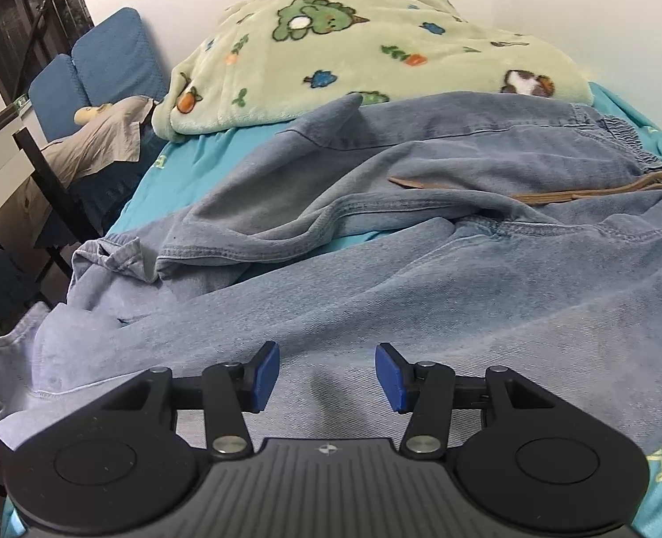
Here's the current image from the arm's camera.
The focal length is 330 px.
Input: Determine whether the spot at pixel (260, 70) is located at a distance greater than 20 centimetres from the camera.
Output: Yes.
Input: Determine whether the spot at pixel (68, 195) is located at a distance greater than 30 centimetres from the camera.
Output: Yes.
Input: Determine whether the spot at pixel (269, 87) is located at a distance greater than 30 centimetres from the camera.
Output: Yes.
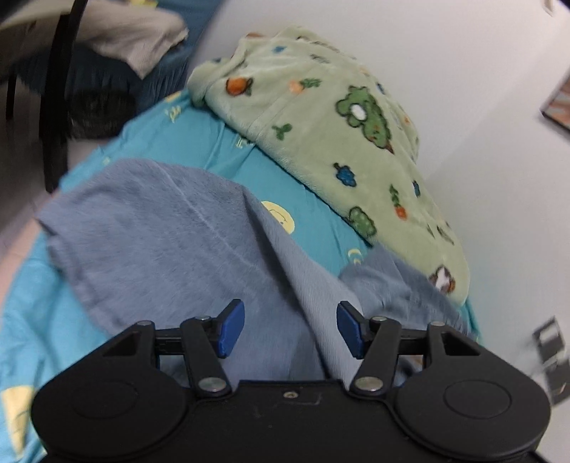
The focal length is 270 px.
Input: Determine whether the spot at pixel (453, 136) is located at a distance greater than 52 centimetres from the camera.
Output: Yes.
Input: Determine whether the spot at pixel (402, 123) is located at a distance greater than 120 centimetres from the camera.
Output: No.
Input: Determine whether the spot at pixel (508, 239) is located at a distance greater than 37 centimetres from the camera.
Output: Yes.
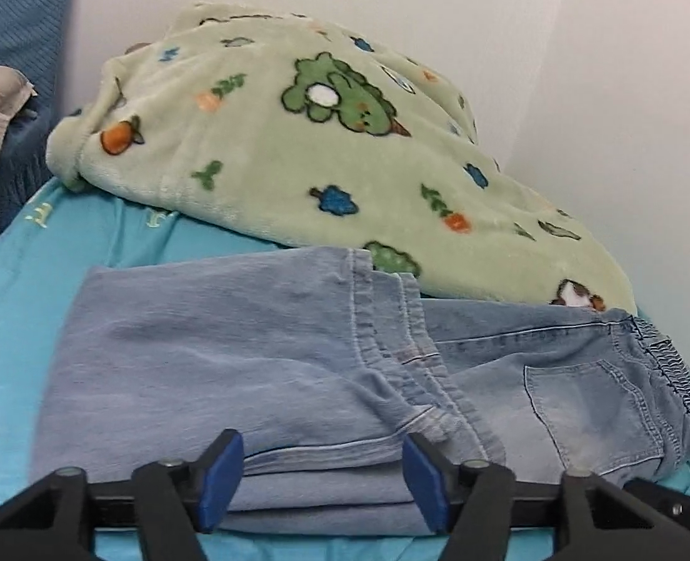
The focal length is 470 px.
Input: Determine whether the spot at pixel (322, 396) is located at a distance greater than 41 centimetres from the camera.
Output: No.
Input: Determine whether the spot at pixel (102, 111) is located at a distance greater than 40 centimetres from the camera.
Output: Yes.
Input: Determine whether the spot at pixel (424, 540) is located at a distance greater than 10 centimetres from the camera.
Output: Yes.
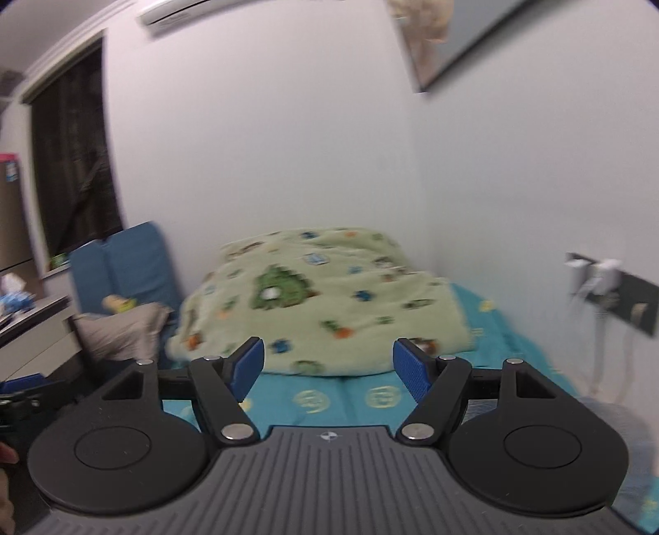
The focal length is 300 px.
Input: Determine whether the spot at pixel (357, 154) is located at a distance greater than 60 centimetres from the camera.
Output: Yes.
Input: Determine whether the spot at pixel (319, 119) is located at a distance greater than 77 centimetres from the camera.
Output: Yes.
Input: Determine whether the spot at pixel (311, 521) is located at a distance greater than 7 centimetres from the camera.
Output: No.
